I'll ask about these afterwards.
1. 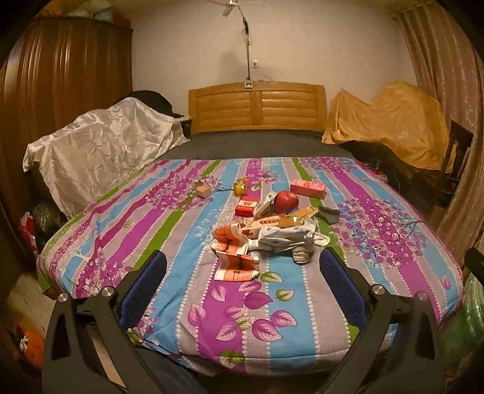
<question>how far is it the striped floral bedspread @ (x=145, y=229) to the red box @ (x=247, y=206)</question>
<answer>32.5cm.</answer>
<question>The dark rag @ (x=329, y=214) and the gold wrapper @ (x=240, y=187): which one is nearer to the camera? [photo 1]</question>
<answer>The dark rag.</answer>
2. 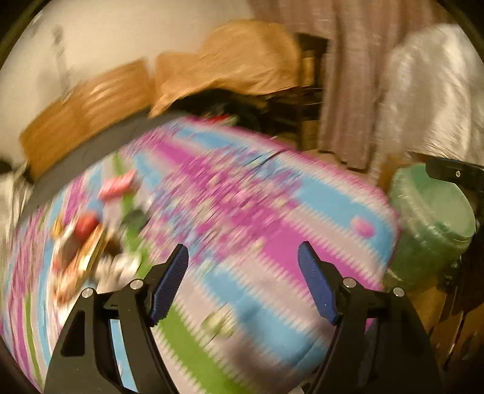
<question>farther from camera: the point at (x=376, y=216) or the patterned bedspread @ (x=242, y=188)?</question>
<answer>The patterned bedspread @ (x=242, y=188).</answer>
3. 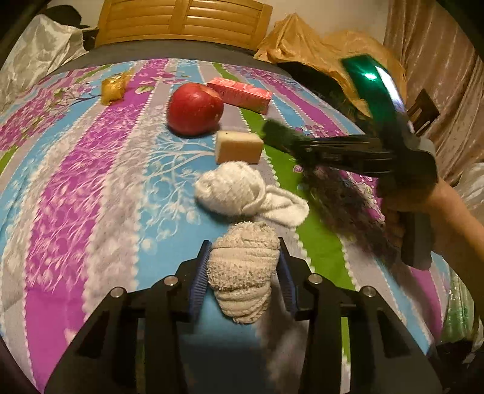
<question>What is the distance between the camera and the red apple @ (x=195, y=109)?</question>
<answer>19.7cm.</answer>
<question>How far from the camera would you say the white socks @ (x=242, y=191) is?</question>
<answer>13.3cm.</answer>
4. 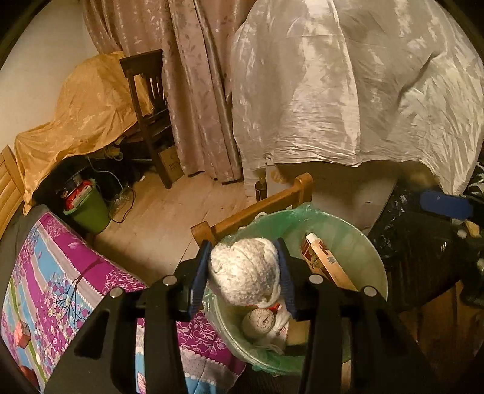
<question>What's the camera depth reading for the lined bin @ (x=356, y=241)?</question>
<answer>25.1cm.</answer>
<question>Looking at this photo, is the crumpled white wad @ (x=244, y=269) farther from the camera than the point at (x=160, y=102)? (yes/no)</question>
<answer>No.</answer>
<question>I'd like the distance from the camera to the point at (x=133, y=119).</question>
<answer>100.9cm.</answer>
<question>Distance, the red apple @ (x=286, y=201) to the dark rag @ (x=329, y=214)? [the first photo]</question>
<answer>13.9cm.</answer>
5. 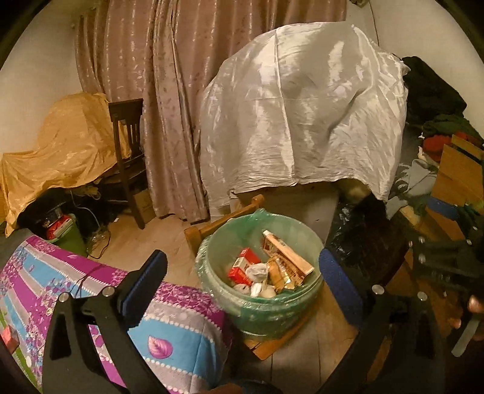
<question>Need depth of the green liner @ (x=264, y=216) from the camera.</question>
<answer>45.9cm.</answer>
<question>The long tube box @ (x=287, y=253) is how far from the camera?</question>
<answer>40.8cm.</answer>
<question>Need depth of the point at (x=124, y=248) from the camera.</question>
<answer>110.1cm.</answer>
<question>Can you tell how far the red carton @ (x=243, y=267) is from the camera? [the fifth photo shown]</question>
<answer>41.1cm.</answer>
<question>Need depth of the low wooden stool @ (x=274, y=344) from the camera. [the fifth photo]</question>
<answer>38.5cm.</answer>
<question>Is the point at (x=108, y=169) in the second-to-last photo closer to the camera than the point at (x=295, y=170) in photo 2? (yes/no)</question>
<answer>No.</answer>
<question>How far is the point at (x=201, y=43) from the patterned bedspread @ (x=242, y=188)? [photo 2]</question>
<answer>197.9cm.</answer>
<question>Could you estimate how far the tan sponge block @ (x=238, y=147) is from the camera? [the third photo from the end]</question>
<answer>19.0cm.</answer>
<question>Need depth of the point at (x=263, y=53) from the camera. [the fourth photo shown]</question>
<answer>45.2cm.</answer>
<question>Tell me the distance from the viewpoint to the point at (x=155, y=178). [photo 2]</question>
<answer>46.4cm.</answer>
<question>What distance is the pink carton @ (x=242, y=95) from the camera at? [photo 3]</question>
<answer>31.9cm.</answer>
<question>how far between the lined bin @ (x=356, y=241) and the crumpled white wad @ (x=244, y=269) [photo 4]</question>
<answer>24.5cm.</answer>
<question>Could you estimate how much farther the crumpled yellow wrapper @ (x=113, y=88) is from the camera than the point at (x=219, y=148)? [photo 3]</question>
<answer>3.8cm.</answer>
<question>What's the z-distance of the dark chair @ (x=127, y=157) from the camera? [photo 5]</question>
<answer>113.2cm.</answer>
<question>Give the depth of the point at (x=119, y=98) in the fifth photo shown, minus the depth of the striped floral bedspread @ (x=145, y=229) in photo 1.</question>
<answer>67.2cm.</answer>
